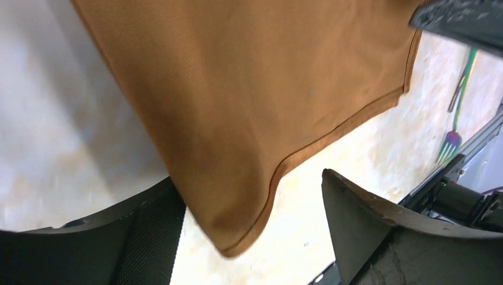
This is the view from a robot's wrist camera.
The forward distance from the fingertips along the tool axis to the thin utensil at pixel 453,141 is 17.8 cm.
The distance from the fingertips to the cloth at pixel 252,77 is 5.8 cm.
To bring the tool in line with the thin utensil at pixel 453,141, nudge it right.
